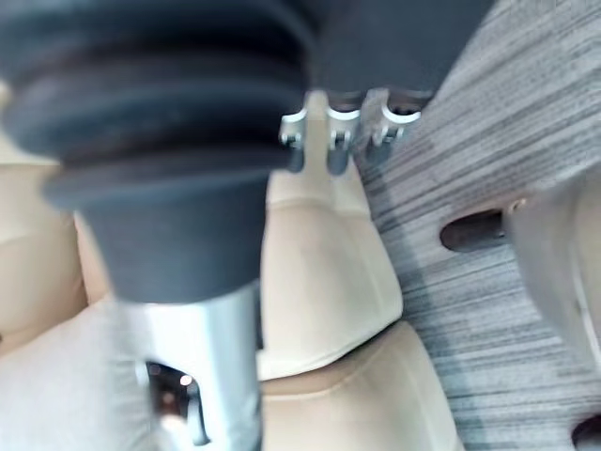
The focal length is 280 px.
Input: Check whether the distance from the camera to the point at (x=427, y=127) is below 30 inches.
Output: Yes
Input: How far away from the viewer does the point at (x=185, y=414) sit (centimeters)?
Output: 6.7
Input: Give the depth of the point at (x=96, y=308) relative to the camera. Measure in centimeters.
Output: 43.4
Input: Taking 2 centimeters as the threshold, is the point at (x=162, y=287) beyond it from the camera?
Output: Yes
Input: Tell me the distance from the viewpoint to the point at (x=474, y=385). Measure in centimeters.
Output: 52.4
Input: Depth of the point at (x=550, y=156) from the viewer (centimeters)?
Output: 44.8
